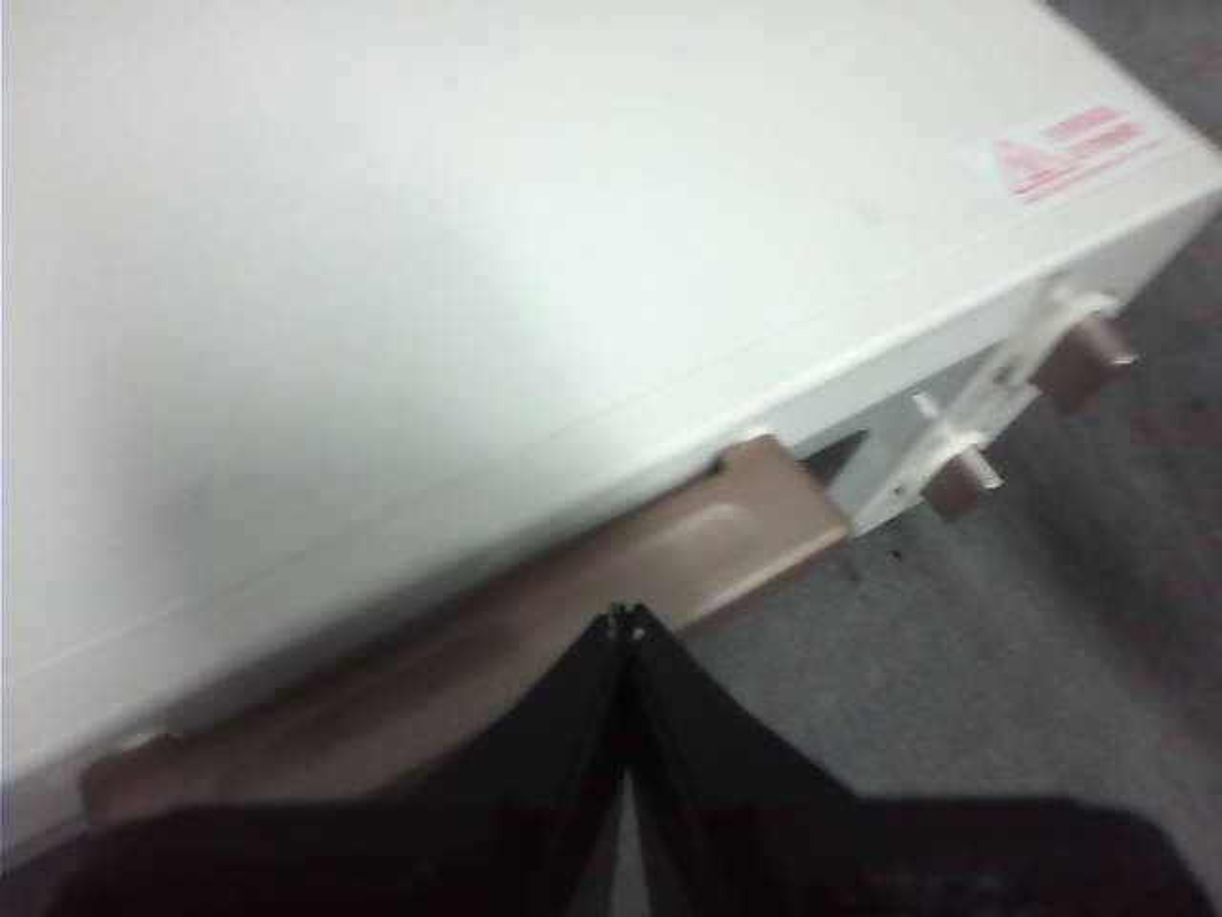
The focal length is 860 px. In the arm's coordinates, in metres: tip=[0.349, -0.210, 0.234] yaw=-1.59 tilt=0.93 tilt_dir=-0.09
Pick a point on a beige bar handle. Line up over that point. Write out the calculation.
Beige bar handle: at (571, 612)
Going straight down, the gripper lands at: (623, 698)
Error right in the picture ≈ -0.008 m
Error up in the picture ≈ 0.019 m
Picture right, in the arm's axes = (cos(yaw), sin(yaw)) = (cos(-1.59), sin(-1.59)) = (-0.019, -1.000)
Picture up, in the arm's axes = (-sin(yaw), cos(yaw)) = (1.000, -0.019)
Move = error right · picture right + error up · picture up = -0.008 · (-0.019, -1.000) + 0.019 · (1.000, -0.019) = (0.019, 0.008) m
New position = tip + move = (0.349, -0.210) + (0.019, 0.008) = (0.368, -0.202) m
Distance to move = √(0.019² + 0.008²) = 0.021 m
Lined up before the move (within 0.02 m)? 0.021 ≥ 0.02, so no
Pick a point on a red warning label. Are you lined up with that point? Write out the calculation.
Red warning label: at (1064, 149)
Going straight down, the gripper lands at: (623, 698)
Error right in the picture ≈ 0.103 m
Error up in the picture ≈ 0.132 m
Picture right, in the arm's axes = (cos(yaw), sin(yaw)) = (cos(-1.59), sin(-1.59)) = (-0.019, -1.000)
Picture up, in the arm's axes = (-sin(yaw), cos(yaw)) = (1.000, -0.019)
Move = error right · picture right + error up · picture up = 0.103 · (-0.019, -1.000) + 0.132 · (1.000, -0.019) = (0.130, -0.106) m
New position = tip + move = (0.349, -0.210) + (0.130, -0.106) = (0.479, -0.316) m
Distance to move = √(0.130² + (-0.106)²) = 0.168 m
Lined up (within 0.02 m)? 0.168 ≥ 0.02, so no
